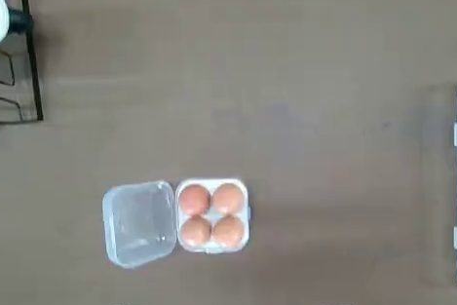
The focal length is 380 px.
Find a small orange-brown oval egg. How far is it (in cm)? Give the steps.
Position in the image: (228, 234)
Opposite edges: (219, 244), (238, 219)
Span in the image = √((238 − 219)² + (244 − 219)²) = 31 px
Physical span ≈ 4.3 cm
Distance = focal length × physical span ÷ span in the image = 380 × 4.3 ÷ 31 = 52.7 cm
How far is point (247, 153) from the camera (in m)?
0.547
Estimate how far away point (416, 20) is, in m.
0.518
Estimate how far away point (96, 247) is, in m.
0.570
